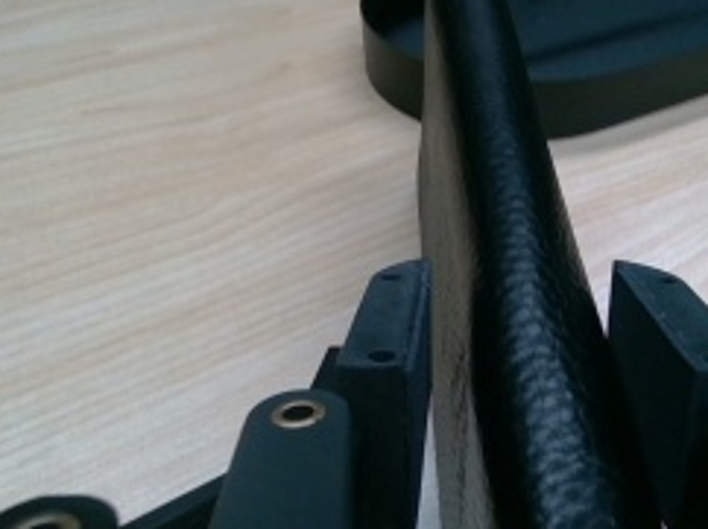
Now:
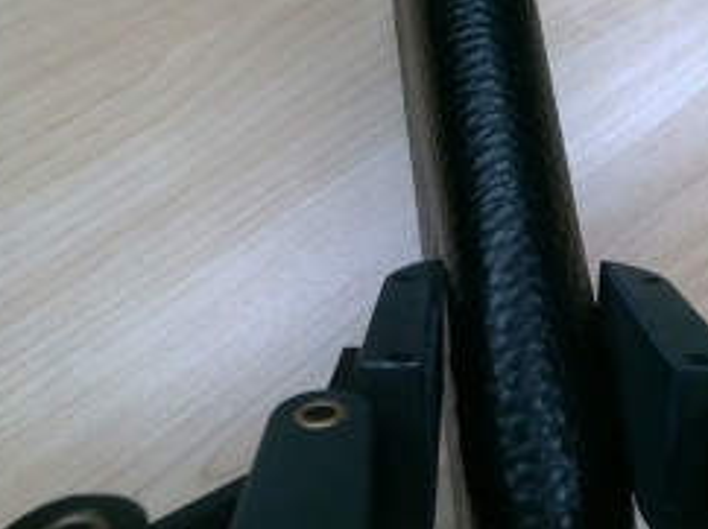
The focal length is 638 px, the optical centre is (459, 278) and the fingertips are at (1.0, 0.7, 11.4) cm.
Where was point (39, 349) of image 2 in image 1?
[27, 427]
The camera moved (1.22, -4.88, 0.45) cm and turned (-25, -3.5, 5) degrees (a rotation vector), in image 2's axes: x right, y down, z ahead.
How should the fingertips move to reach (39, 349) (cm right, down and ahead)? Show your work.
Same point in image 1: (27, 427)
Lens distortion: small
Corrected for the turn = (27, 427) rotated by (25, 3.5, -5) degrees = (90, 178)
Parallax in y = 178 - 349 = -171 px
Pixels from centre = 178 - 278 = -100 px
Depth = (focal length * move down - pixels from centre * move ahead) / parallax = (638 * (-4.88) - (-100) * 0.45) / (-171) = (-3113.44 - (-45)) / (-171) = -3068.44 / (-171) = 17.9 cm
Right of the camera = (x - centre x) * depth / focal length = (39 - 459) * 17.9 / 638 = -11.8 cm
Down from the camera = (y - centre y) * depth / focal length = (349 - 278) * 17.9 / 638 = 2.0 cm
From the fingertips = (right, down, depth) - fingertips = (-11.8, 2.0, 17.9) - (1.0, 0.7, 11.4) = (-12.8, 1.3, 6.5) cm
Would closing now pinch that exact spot? no
